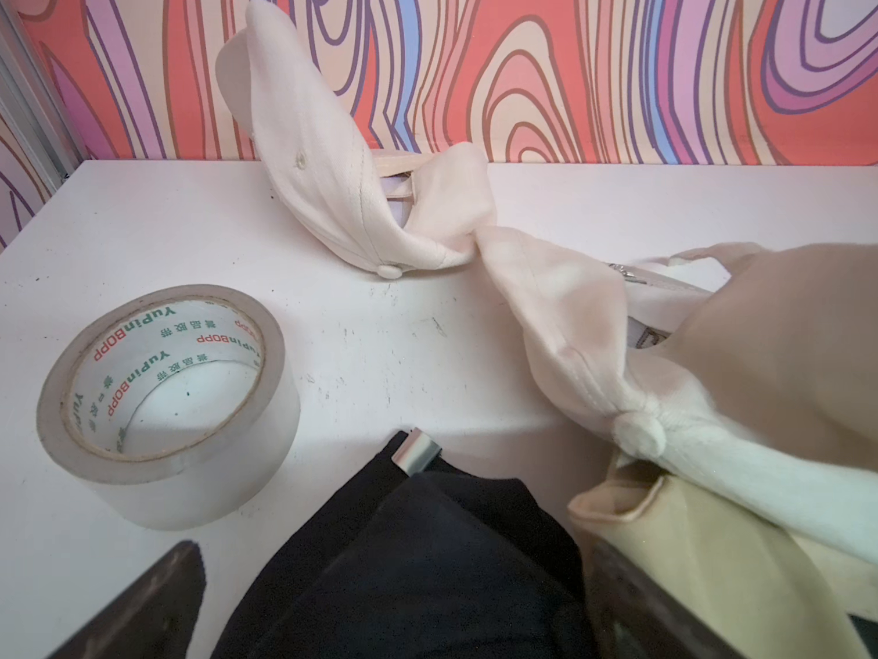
* **lateral correction for the tape roll at pixel (183, 328):** 105mm left.
* **remaining stroke from the fingertips to the tape roll at pixel (183, 328):** 119mm.
